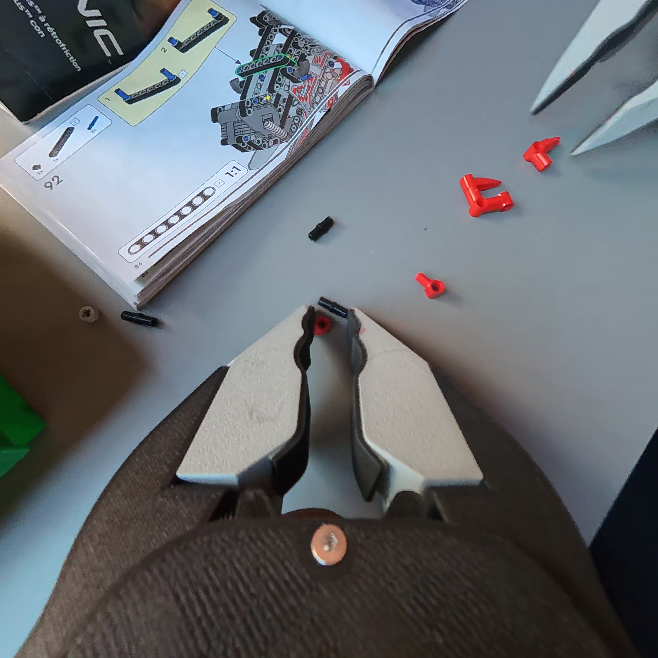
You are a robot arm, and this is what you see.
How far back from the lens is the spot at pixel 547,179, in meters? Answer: Somewhere near 0.178m.
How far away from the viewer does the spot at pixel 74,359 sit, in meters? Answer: The camera is 0.148m from the spot at pixel 74,359.
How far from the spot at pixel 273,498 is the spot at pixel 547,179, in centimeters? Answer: They're about 22.2cm apart.
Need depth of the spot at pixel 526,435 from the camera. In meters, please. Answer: Its depth is about 0.140m.
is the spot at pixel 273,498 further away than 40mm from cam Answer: yes
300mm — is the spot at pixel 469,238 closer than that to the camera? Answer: yes
